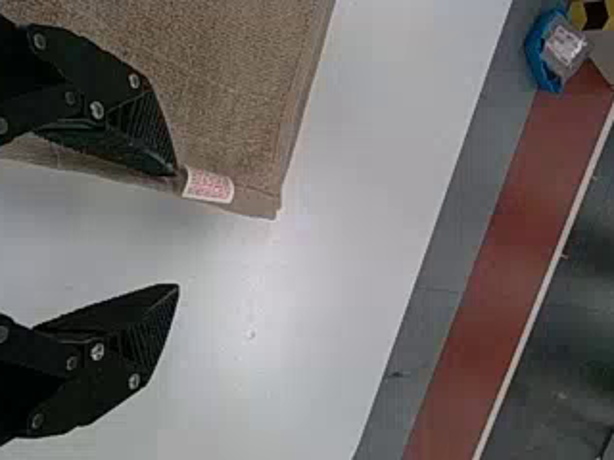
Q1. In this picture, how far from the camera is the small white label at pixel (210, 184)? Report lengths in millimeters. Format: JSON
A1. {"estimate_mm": 207}

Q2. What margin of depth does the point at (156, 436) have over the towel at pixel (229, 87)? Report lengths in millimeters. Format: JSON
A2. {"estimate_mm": 48}

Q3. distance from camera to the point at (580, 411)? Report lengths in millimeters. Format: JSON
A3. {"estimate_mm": 3686}

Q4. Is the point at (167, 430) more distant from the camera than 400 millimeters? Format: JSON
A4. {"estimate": false}

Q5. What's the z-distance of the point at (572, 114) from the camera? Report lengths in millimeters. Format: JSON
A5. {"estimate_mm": 2107}

